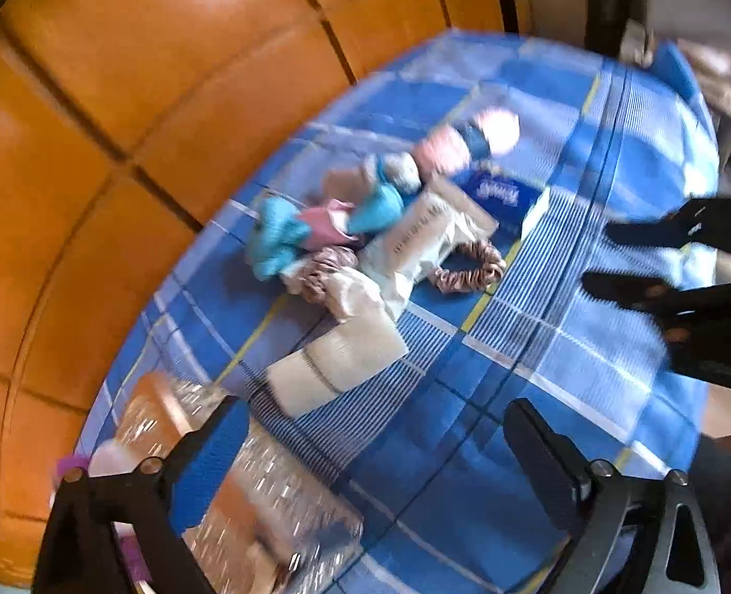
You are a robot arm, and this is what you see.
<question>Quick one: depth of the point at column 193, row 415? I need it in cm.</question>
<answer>roughly 16.8 cm</answer>
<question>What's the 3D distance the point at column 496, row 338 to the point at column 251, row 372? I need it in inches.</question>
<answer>roughly 8.3 in</answer>
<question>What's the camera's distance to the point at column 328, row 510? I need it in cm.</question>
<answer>roughly 15.4 cm</answer>
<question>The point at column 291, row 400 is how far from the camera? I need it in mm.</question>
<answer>roughly 218 mm</answer>
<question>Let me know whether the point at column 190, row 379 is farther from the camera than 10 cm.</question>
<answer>yep</answer>
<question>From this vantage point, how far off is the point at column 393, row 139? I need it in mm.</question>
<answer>roughly 365 mm</answer>
